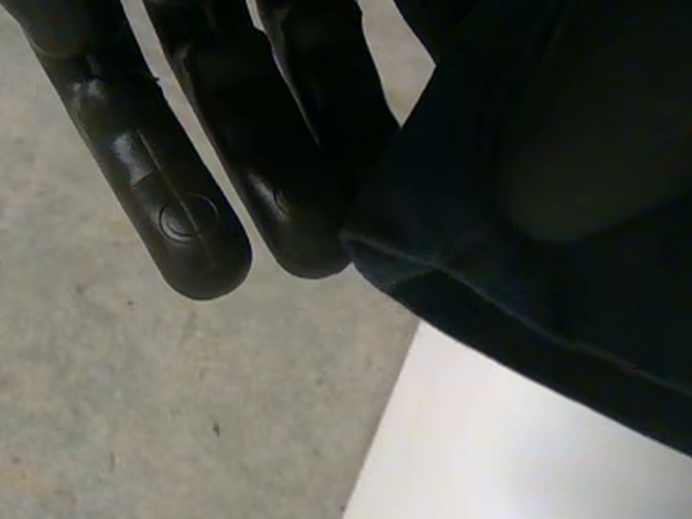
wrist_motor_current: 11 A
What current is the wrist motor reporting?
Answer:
The wrist motor is reporting a current of 11 A.
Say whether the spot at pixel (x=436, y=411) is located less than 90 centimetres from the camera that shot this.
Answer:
Yes.
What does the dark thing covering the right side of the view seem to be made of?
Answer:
Fabric
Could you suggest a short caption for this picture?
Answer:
Robot fingers beside dark fabric
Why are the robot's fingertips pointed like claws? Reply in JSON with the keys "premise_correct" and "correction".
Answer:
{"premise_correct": false, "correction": "The fingertips are rounded, not pointed like claws."}
